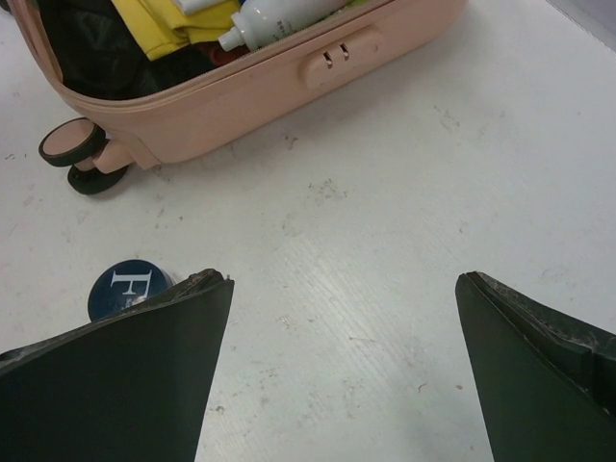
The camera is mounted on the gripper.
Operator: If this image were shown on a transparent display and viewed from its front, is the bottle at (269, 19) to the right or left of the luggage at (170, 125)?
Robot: right
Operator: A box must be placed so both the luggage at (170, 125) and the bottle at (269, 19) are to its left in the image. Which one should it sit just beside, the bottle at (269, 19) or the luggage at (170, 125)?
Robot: the bottle
